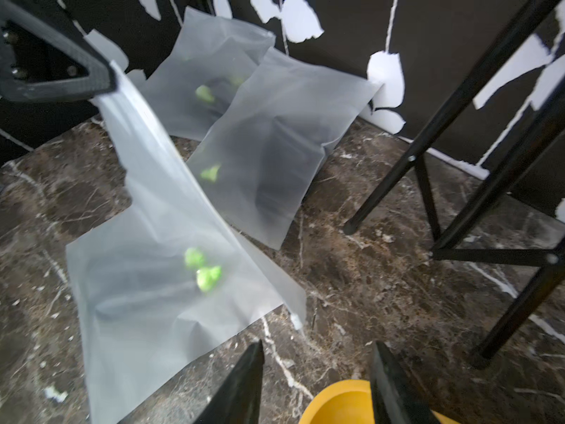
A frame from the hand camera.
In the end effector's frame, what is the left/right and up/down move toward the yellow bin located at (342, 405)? right: 2.6 cm, then down: 14.6 cm
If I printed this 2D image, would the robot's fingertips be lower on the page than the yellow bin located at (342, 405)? no
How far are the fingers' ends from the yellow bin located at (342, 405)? 15.9 cm
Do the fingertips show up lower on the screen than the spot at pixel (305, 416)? no
